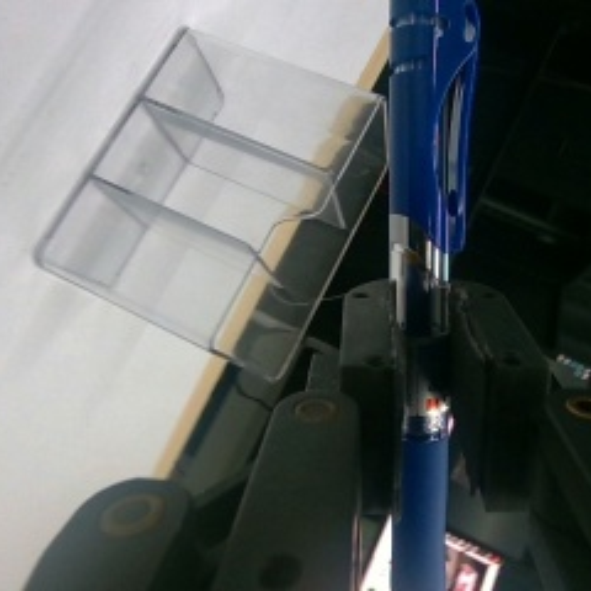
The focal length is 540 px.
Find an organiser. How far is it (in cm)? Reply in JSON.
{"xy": [203, 227], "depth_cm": 21.3}
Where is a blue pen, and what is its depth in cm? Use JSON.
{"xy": [434, 25], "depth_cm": 8.3}
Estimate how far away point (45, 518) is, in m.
0.303
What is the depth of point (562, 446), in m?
0.061
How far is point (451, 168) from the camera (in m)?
0.088
